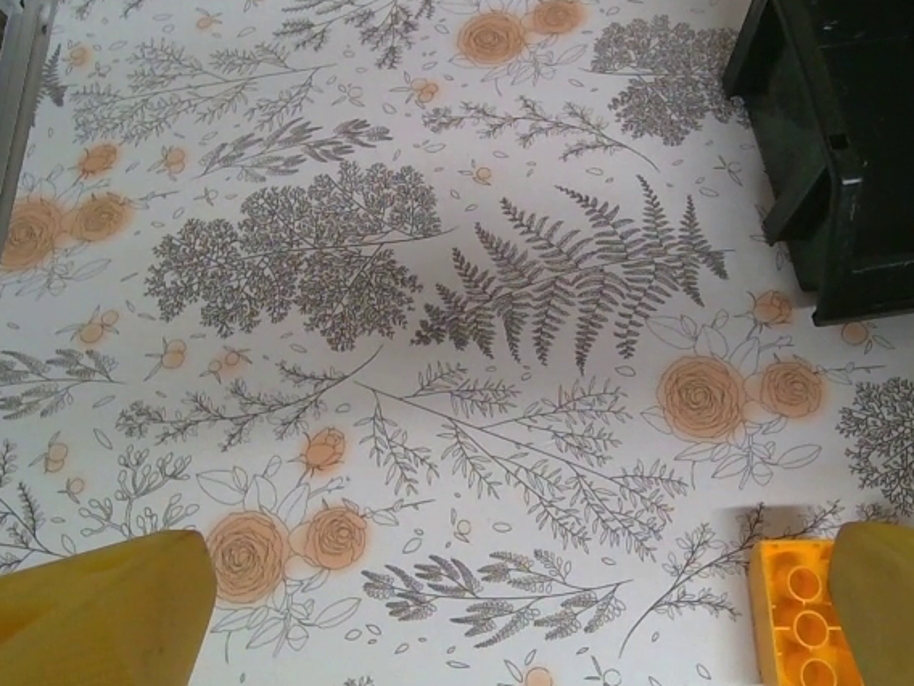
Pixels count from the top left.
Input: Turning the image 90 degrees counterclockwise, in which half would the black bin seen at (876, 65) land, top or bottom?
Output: top
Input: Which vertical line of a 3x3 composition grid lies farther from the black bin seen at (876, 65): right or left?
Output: left
